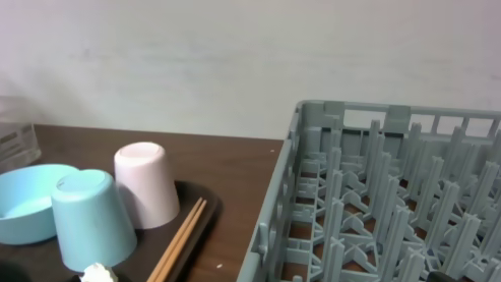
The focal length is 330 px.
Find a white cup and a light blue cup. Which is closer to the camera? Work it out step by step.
White cup: pixel (143, 174), depth ≈ 35.7 cm
Light blue cup: pixel (97, 237), depth ≈ 31.3 cm
Depths: 31.3 < 35.7
Answer: light blue cup
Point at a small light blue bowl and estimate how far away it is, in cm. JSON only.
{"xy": [6, 205], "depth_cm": 40.4}
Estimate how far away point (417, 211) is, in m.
0.40
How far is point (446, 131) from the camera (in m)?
0.56
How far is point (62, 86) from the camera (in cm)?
64.8
